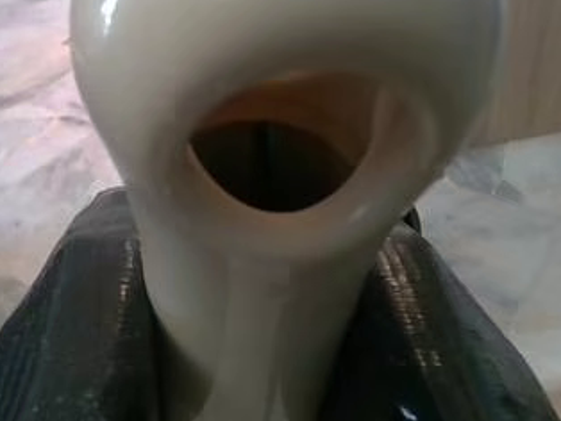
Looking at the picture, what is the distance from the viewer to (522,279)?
3.904 feet

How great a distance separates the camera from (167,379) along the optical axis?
0.242ft

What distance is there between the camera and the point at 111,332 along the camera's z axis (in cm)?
6.5

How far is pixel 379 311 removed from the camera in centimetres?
7.2

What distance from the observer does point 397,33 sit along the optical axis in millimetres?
58

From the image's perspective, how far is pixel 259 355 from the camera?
0.223ft

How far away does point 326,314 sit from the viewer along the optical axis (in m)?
0.066

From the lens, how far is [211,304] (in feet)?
0.206

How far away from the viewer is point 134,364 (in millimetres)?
64
